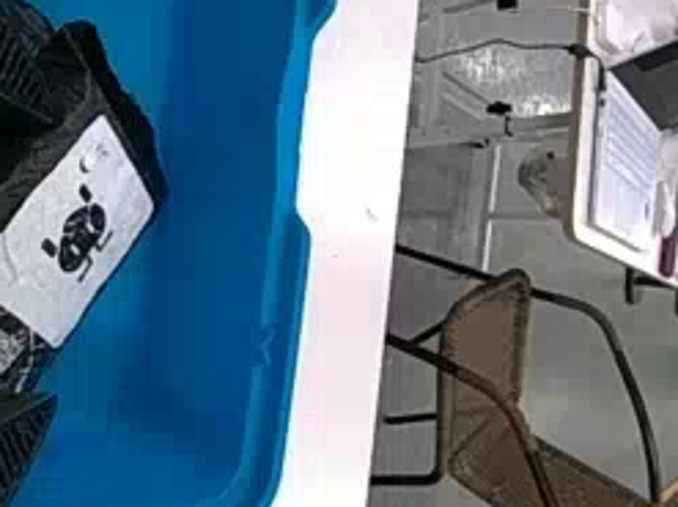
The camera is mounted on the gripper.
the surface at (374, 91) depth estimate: 405 millimetres
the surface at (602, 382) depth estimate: 3975 millimetres
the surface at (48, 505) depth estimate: 178 millimetres
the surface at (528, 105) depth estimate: 2616 millimetres
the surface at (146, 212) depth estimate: 220 millimetres
